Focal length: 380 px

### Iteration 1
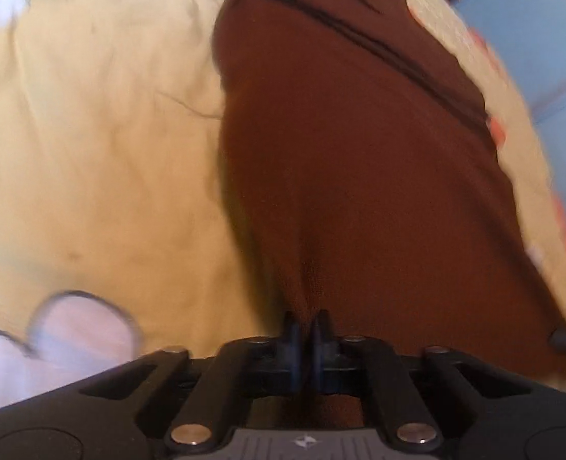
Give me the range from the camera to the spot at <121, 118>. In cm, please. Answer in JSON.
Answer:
{"value_cm": 16.5}
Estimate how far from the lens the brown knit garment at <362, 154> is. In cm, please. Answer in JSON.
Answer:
{"value_cm": 25.2}
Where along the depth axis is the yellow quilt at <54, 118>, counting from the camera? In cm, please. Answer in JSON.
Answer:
{"value_cm": 14.3}

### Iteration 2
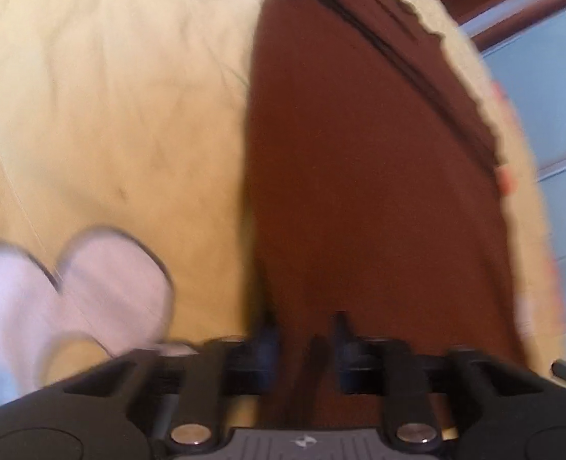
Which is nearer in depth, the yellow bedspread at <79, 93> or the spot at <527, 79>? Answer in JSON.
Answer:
{"value": "yellow bedspread at <79, 93>"}
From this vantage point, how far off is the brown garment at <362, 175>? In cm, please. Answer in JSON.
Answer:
{"value_cm": 22.2}
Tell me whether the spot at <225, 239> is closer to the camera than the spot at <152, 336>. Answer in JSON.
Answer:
{"value": false}
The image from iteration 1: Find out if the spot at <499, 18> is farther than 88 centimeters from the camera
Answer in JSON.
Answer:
{"value": true}
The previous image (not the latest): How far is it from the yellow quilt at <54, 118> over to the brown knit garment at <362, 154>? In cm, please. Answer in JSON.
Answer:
{"value_cm": 18.9}

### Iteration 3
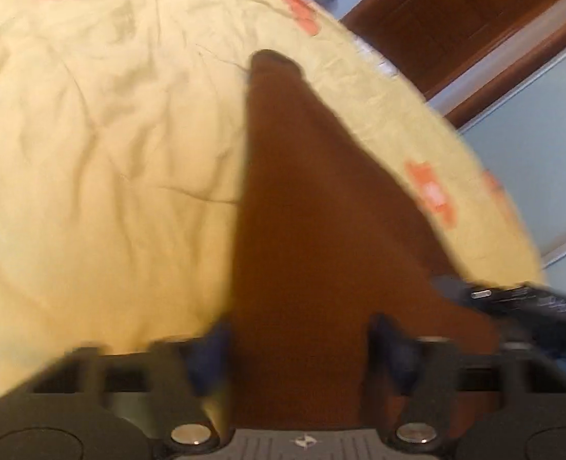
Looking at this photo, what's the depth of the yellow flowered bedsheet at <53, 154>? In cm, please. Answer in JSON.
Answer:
{"value_cm": 13.9}
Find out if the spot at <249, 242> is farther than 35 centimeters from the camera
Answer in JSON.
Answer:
{"value": false}
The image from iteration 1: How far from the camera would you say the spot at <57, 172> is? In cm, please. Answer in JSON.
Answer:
{"value_cm": 13.8}

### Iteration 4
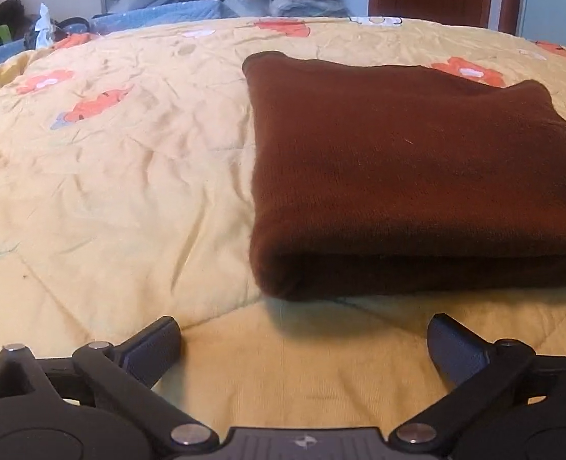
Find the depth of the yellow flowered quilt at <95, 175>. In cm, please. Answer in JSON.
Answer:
{"value_cm": 23.8}
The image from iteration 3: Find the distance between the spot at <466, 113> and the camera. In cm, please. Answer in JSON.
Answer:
{"value_cm": 142.6}
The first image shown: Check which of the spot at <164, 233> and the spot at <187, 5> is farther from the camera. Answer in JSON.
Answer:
{"value": "spot at <187, 5>"}
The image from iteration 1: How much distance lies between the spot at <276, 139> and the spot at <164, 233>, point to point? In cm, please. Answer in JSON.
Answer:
{"value_cm": 8.5}
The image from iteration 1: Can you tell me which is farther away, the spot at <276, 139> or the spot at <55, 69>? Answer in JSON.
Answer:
{"value": "spot at <276, 139>"}
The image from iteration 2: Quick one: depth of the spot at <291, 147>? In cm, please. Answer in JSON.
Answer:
{"value_cm": 19.0}
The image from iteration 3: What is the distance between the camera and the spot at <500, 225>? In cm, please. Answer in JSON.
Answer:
{"value_cm": 58.8}
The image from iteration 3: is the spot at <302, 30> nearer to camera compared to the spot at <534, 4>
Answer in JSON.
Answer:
{"value": true}
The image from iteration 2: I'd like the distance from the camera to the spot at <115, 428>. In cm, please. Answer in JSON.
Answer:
{"value_cm": 5.8}
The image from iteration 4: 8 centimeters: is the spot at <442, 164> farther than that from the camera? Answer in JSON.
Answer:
{"value": true}
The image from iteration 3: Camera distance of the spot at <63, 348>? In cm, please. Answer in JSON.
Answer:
{"value_cm": 10.9}
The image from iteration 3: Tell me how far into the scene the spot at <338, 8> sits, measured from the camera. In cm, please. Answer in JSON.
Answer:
{"value_cm": 210.2}
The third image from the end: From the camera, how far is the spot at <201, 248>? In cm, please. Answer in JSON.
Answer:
{"value_cm": 14.2}
